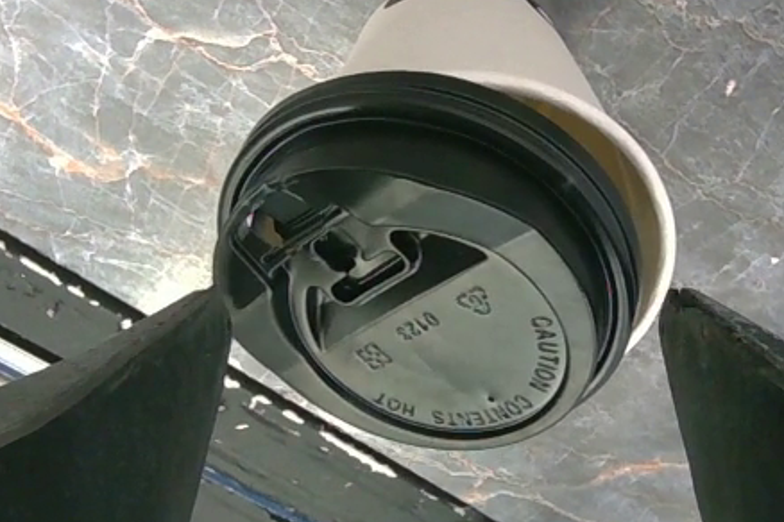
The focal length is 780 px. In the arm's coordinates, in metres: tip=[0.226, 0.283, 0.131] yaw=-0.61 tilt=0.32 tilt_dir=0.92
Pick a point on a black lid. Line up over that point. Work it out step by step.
Black lid: pixel (425, 265)
Spot straight below the gripper: (442, 305)
Error right in the image ≈ -0.003 m
Error up in the image ≈ 0.010 m
Image right, in the arm's axes = (cos(yaw), sin(yaw)) = (cos(-0.61), sin(-0.61)) = (0.820, -0.573)
Image up, in the arm's axes = (-sin(yaw), cos(yaw)) = (0.573, 0.820)
Move = error right × image right + error up × image up = -0.003 × (0.820, -0.573) + 0.010 × (0.573, 0.820) = (0.003, 0.010) m
New position = tip + move = (0.226, 0.283) + (0.003, 0.010) = (0.229, 0.293) m
Length of the move = √(0.003² + 0.010²) = 0.010 m
Lined up before the move (within 0.02 m)? 0.010 < 0.02, so yes
